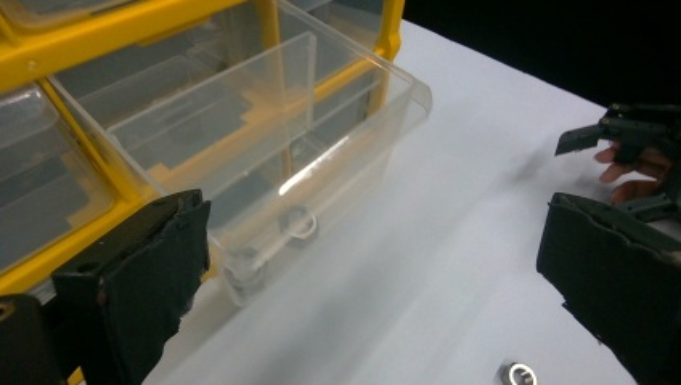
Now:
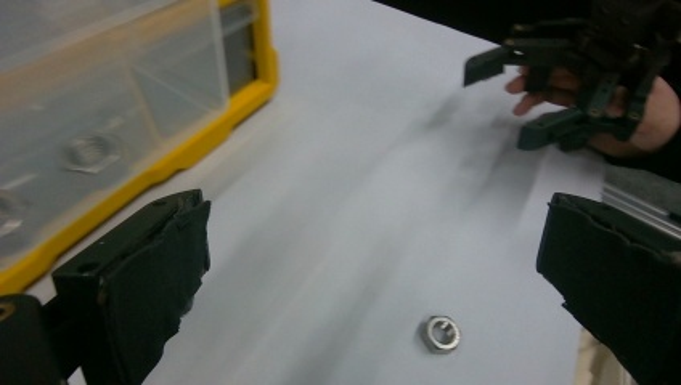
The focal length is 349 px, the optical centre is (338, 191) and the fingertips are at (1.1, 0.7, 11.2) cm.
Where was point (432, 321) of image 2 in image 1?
[513, 367]
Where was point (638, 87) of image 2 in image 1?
out of view
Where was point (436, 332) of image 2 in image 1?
[515, 377]
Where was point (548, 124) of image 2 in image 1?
[635, 209]
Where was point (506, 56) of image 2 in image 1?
[600, 133]
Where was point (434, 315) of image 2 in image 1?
[514, 361]
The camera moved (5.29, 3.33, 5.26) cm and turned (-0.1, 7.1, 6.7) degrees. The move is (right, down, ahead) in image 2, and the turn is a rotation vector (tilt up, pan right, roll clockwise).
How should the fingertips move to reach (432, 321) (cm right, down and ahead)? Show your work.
Match in image 1: (513, 367)
Lens distortion: small
With the camera's turn undone = (513, 367) rotated by (0.1, -7.1, -6.7) degrees = (480, 339)
Parallax in x = 480 − 432 = 48 px
Pixels from centre = 480 − 338 = 142 px
Depth = (focal length × move right − pixels from centre × move ahead) / parallax = (349 × 5.29 − 142 × 5.26) / 48 = (1846.21 − 746.92) / 48 = 1099.29 / 48 = 22.9 cm
Right of the camera = (x − centre x) × depth / focal length = (432 − 338) × 22.9 / 349 = 6.2 cm
Down from the camera = (y − centre y) × depth / focal length = (321 − 191) × 22.9 / 349 = 8.5 cm
Offset = (right, down, depth) − fingertips = (6.2, 8.5, 22.9) − (1.1, 0.7, 11.2) = (5.1, 7.8, 11.7) cm
Between the fingers? no
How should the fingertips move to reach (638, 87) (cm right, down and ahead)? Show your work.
Match in image 1: out of view, so can't triangulate
Depth by eye ≈ 23.4 cm
Right of the camera ≈ 20.3 cm
Down from the camera ≈ -7.1 cm
Offset = (right, down, depth) − fingertips = (20.3, -7.1, 23.4) − (1.1, 0.7, 11.2) = (19.2, -7.8, 12.2) cm
Between the fingers? no
